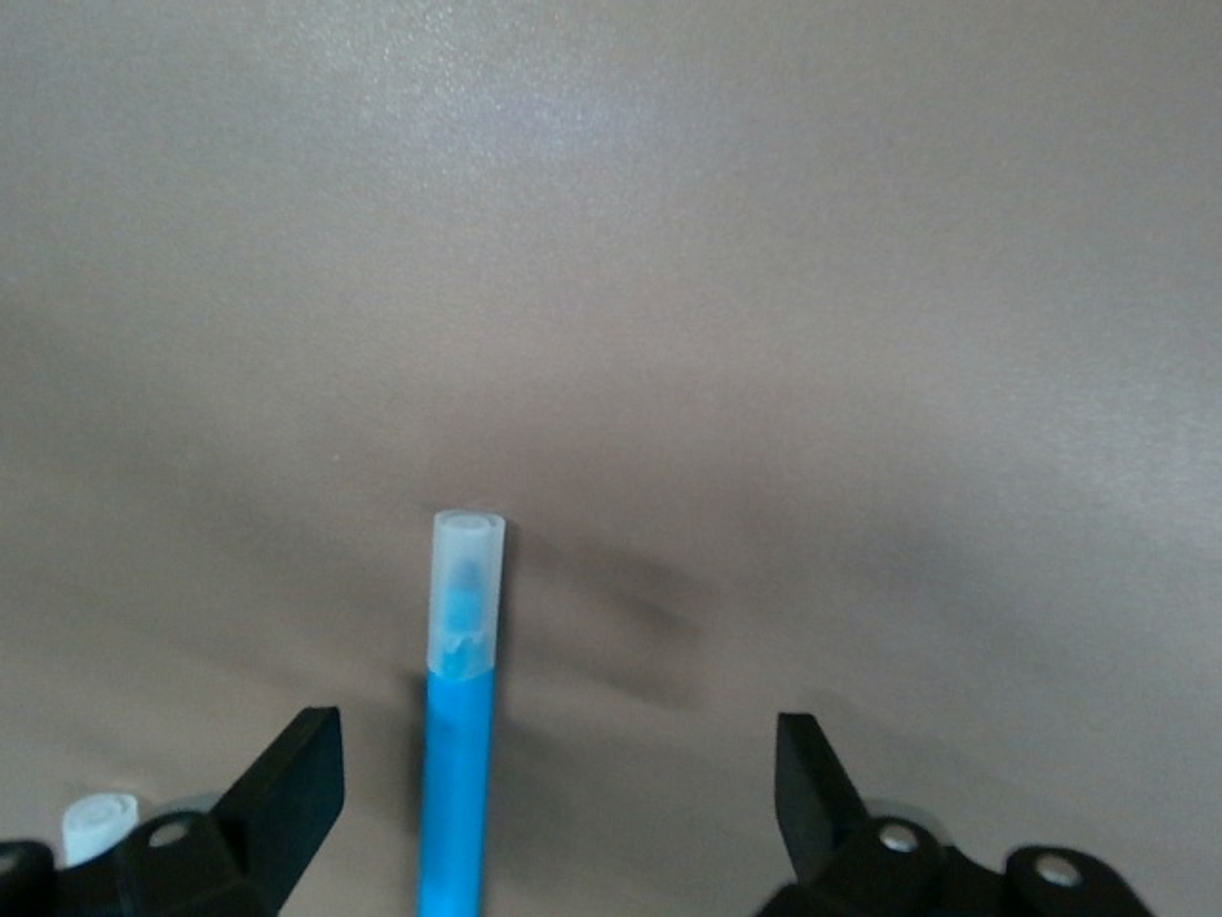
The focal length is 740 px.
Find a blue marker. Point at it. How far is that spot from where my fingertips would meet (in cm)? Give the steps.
Where the fingertips would meet: at (566, 730), depth: about 16.4 cm
Blue marker: at (468, 539), depth: about 16.3 cm
Forward = object depth - fingertip depth = 16.3 - 16.4 = -0.1 cm
Right of the fingertips: about -2.2 cm
Down from the fingertips: about -4.3 cm
Distance = sqrt(forward^2 + right^2 + down^2) = sqrt((-0.1)^2 + (-2.2)^2 + (-4.3)^2) = 4.8 cm
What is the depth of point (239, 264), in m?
0.159
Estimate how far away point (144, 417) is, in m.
0.167
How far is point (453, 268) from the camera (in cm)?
15.7
